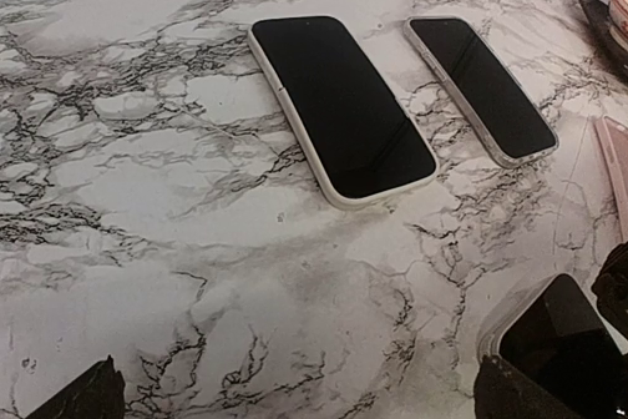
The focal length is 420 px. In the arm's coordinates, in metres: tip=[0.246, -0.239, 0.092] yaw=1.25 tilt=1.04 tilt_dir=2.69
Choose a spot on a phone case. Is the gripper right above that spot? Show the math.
Phone case: pixel (509, 162)
Going straight down, the gripper lands at: (257, 404)
Error right in the picture ≈ 0.165 m
Error up in the picture ≈ 0.143 m
Picture right, in the arm's axes = (cos(yaw), sin(yaw)) = (cos(1.25), sin(1.25)) = (0.315, 0.949)
Picture up, in the arm's axes = (-sin(yaw), cos(yaw)) = (-0.949, 0.315)
Move = error right × picture right + error up × picture up = 0.165 × (0.315, 0.949) + 0.143 × (-0.949, 0.315) = (-0.084, 0.202) m
Target = tip + move = (0.246, -0.239) + (-0.084, 0.202) = (0.162, -0.037) m
Distance to move = √((-0.084)² + 0.202²) = 0.219 m
Lined up (within 0.02 m)? 0.219 ≥ 0.02, so no
